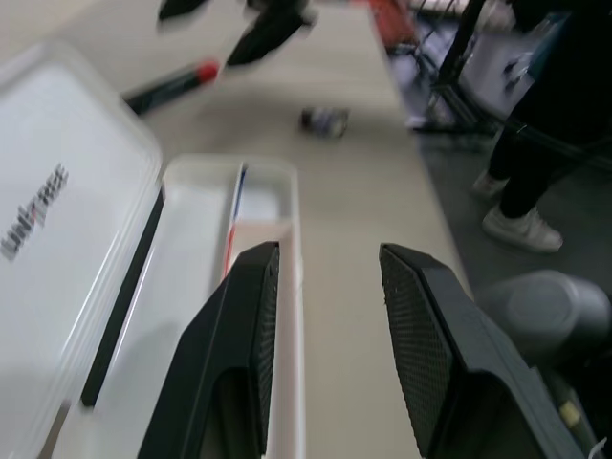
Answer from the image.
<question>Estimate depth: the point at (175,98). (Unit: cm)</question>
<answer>Depth: 34 centimeters.</answer>
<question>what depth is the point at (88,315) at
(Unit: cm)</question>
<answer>Around 17 centimeters.</answer>
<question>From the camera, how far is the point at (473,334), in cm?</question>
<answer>Roughly 6 centimeters from the viewpoint.</answer>
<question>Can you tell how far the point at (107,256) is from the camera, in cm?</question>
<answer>It's roughly 19 centimeters from the lens.</answer>
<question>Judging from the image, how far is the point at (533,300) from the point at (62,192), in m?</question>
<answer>It comes to 0.41 meters.</answer>
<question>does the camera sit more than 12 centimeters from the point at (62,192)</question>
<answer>Yes</answer>
